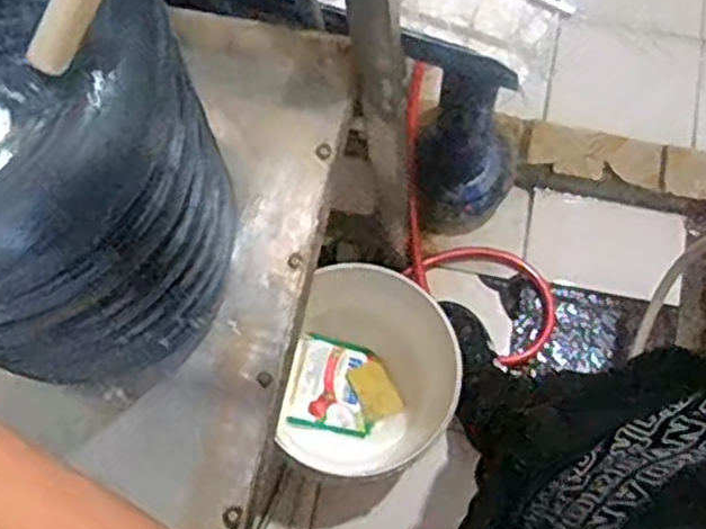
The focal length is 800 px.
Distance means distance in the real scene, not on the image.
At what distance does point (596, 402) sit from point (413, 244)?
1.439ft

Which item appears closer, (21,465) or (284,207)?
(21,465)

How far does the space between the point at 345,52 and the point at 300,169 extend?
0.415ft

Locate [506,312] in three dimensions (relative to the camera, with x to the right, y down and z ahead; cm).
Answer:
(28.7, 9.0, 149.2)

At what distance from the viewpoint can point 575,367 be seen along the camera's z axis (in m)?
1.450

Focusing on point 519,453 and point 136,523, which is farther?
point 519,453

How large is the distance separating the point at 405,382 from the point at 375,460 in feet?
0.492

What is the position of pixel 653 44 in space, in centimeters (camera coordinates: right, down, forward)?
(65.4, -47.9, 171.2)

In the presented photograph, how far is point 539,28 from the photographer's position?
3.088ft

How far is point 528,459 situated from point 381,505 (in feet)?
0.881

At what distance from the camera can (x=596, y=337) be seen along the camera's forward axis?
147.8 cm

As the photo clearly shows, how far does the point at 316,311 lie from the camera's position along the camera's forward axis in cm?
171.7

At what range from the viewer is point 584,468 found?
0.487m

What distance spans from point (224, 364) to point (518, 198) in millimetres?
956

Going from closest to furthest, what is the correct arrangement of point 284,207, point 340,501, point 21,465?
point 21,465 < point 284,207 < point 340,501

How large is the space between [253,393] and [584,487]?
1.232 feet

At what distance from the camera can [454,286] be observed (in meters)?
1.506

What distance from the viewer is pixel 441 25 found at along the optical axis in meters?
1.005

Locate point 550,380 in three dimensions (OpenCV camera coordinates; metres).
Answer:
(0.357, 0.211, 1.444)

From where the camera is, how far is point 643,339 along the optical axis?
1.486 metres

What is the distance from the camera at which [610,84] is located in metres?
1.808

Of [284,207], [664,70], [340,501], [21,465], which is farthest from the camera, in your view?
[664,70]

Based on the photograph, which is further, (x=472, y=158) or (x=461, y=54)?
(x=472, y=158)
